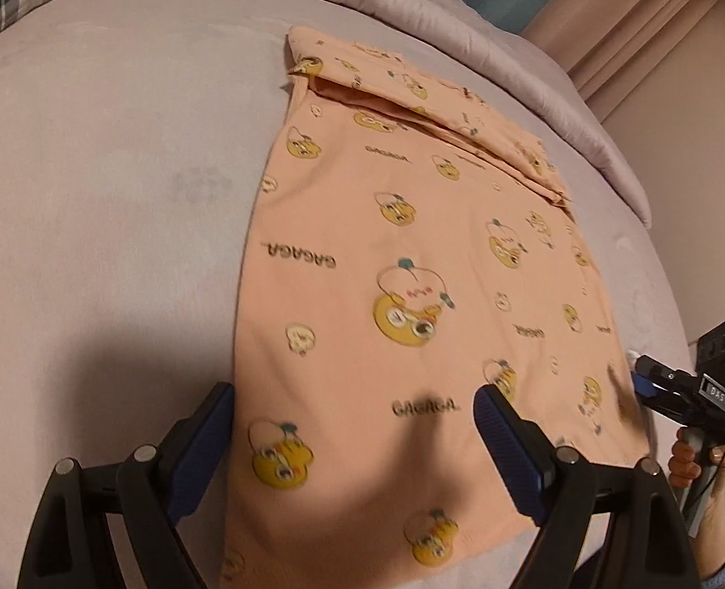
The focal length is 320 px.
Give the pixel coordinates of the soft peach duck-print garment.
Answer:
(402, 283)

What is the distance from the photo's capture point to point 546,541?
1.66 inches

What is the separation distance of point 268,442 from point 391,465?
44 mm

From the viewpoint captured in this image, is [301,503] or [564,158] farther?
[564,158]

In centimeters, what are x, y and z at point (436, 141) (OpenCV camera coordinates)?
(5.7, -11.9, 22.9)

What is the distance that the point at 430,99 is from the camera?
0.26m

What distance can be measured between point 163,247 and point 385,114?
0.606ft

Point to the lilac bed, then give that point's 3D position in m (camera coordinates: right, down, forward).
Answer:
[96,193], at (-0.114, -0.044, 0.099)

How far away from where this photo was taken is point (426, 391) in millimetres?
125

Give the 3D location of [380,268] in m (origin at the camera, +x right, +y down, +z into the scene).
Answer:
(0.008, -0.011, 0.143)

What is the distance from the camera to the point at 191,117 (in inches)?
5.48

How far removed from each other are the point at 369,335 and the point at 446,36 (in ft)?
1.69

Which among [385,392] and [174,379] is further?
[385,392]

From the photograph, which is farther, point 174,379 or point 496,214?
point 496,214

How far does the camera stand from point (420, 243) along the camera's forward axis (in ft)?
0.53

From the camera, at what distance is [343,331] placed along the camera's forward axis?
12.2 centimetres

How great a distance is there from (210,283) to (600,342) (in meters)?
0.28

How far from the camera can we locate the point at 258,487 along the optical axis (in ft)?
0.28

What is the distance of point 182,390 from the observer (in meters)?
0.09
